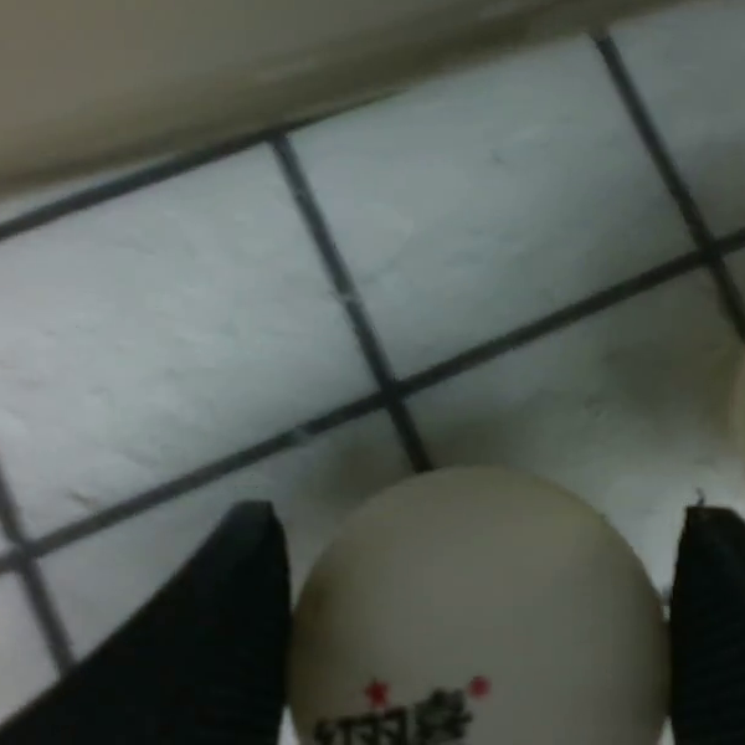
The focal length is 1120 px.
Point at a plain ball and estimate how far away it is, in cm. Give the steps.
Pixel: (478, 616)
Edge pixels: (297, 606), (661, 606)
Apparent span = 661 - 297 = 364 px
Actual span ≈ 3.5 cm
Distance = focal length × actual span / apparent span = 1120 × 3.5 / 364 = 10.8 cm
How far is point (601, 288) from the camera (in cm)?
15.2
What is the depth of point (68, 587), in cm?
13.4
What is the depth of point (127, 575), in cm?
13.5
